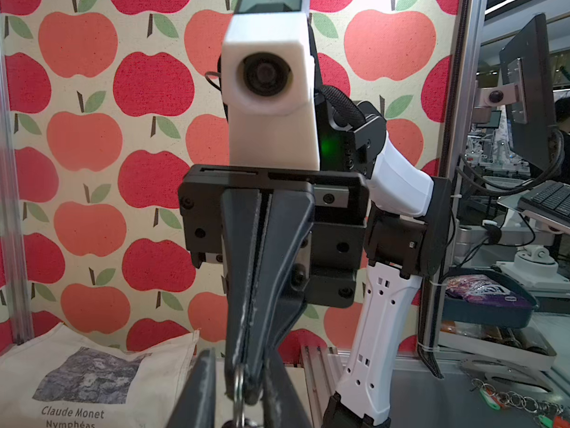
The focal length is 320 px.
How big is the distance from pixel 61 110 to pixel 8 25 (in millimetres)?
209

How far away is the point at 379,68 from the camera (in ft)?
2.241

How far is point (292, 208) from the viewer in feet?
0.491

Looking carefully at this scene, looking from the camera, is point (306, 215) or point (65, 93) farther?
point (65, 93)

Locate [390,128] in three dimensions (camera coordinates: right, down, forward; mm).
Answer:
(225, -178, 719)

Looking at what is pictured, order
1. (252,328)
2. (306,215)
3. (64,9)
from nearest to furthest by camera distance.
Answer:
1. (252,328)
2. (306,215)
3. (64,9)

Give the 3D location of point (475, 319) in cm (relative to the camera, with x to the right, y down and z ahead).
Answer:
(44.5, 23.0, 85.8)

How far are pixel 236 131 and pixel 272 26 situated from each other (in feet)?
0.190

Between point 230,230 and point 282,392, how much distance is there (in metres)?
0.076

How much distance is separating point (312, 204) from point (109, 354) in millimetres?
709

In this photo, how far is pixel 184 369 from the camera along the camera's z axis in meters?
0.598

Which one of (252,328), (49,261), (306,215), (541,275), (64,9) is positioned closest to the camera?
(252,328)

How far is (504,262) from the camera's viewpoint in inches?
51.81

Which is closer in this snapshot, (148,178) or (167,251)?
(148,178)

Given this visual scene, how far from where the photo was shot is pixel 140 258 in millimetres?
756

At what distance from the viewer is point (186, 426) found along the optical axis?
67 mm

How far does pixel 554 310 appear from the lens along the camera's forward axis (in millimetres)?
1244

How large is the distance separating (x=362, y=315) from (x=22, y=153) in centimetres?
81.5

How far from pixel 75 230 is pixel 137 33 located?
1.542 feet

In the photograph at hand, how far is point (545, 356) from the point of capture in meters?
0.848

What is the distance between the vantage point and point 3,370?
0.523m

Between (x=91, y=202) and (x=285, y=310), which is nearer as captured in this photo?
(x=285, y=310)

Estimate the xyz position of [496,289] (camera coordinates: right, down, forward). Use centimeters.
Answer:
(50.2, 16.4, 87.2)
